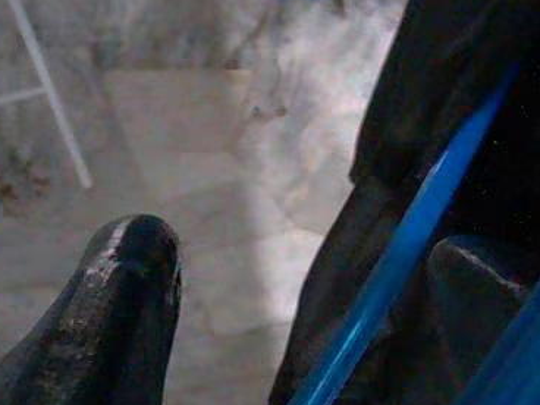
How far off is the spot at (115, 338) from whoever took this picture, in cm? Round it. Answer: Around 7 cm
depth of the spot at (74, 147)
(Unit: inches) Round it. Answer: Around 39 in
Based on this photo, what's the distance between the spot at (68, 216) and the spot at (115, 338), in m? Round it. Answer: Around 1.00 m
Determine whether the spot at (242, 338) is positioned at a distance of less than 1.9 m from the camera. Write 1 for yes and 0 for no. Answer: 1
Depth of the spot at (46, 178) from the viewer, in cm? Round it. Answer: Around 107 cm
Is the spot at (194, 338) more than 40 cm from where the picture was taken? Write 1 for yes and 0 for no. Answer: 1
